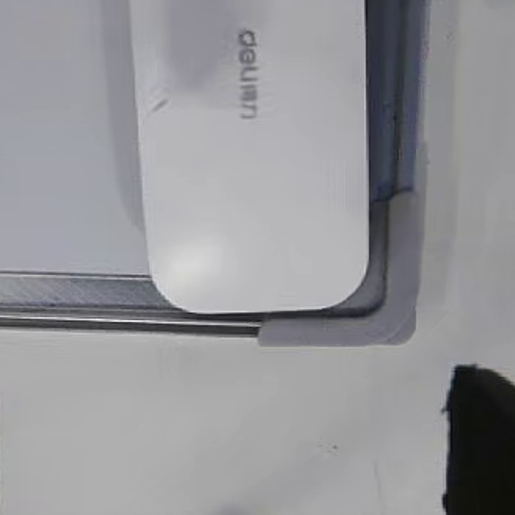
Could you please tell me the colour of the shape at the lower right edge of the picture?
Black

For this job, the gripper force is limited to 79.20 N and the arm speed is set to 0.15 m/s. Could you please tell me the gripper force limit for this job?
The gripper force limit is 79.20 N.

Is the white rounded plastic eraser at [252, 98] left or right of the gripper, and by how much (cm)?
right 1.3 centimetres

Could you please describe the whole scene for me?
A white object with rounded corners and grey lettering lies over the corner of a framed, pale board. The board has a metallic edge and a grey corner piece, and it rests against a plain, pale surface. A dark shape enters the picture at the lower right.

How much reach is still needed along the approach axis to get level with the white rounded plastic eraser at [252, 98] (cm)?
13.3 centimetres

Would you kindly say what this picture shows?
It shows a close view of a white, rounded object with lettering on it at the corner of a framed board.

